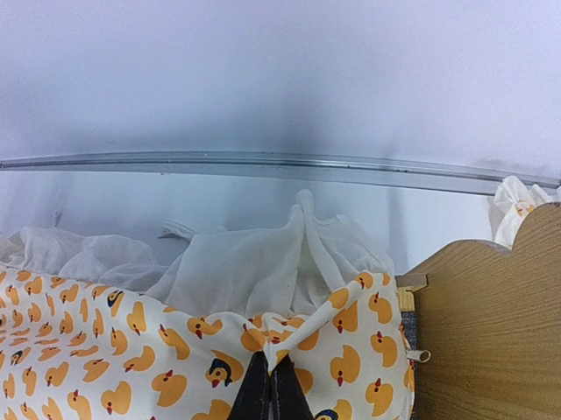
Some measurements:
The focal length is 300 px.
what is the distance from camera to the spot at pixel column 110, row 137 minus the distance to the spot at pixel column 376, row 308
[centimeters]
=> With the spot at pixel column 376, row 308 set to zero depth, the spot at pixel column 110, row 137 sits at 24.8 cm.
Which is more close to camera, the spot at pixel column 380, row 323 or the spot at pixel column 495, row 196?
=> In the depth comparison of the spot at pixel column 380, row 323 and the spot at pixel column 495, row 196, the closer one is the spot at pixel column 380, row 323.
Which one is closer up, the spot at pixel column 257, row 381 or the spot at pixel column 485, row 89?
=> Out of the spot at pixel column 257, row 381 and the spot at pixel column 485, row 89, closest to the camera is the spot at pixel column 257, row 381.
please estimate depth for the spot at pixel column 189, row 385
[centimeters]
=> By my estimate, the spot at pixel column 189, row 385 is 13.6 cm from the camera.
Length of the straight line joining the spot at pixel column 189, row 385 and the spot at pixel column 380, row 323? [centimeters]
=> The 3D distance between the spot at pixel column 189, row 385 and the spot at pixel column 380, row 323 comes to 10.4 cm.
